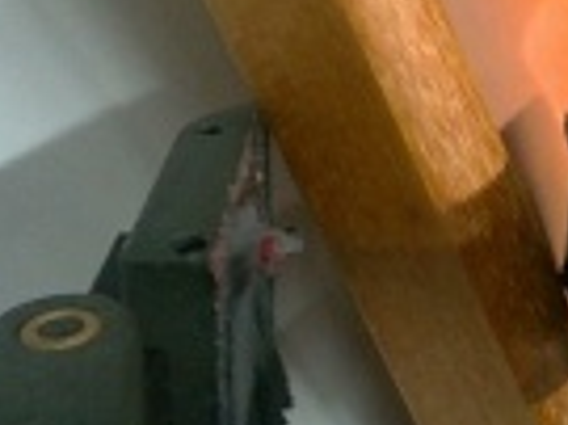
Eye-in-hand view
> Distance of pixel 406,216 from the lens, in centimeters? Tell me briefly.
Pixel 406,216 appears at a camera distance of 8.8 cm.
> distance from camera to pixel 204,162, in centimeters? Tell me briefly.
The depth of pixel 204,162 is 8.6 cm.
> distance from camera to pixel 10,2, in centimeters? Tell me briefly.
The estimated depth of pixel 10,2 from the camera is 12.7 cm.
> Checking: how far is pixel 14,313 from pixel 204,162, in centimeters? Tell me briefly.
Pixel 14,313 and pixel 204,162 are 2.3 cm apart.
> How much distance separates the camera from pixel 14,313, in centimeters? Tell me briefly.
Pixel 14,313 has a depth from the camera of 7.1 cm.
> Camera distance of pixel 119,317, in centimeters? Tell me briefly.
The depth of pixel 119,317 is 7.1 cm.
